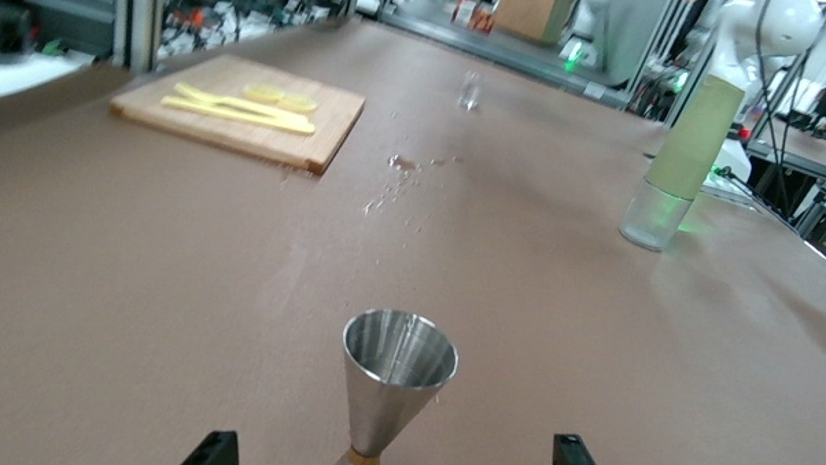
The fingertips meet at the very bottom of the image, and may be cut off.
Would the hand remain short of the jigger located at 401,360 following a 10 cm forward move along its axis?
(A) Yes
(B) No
B
